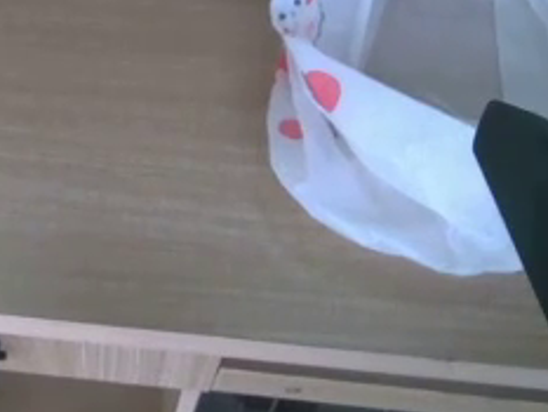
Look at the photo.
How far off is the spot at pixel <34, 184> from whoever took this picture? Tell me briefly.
Roughly 45.5 centimetres from the viewpoint.
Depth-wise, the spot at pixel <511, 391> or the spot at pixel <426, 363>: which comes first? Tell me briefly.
The closer one is the spot at pixel <426, 363>.
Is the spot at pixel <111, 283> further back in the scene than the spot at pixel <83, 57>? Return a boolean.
false
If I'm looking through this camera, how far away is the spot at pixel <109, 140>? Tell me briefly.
Roughly 48.2 centimetres from the viewpoint.
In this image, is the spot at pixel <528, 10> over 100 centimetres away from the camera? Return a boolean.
false
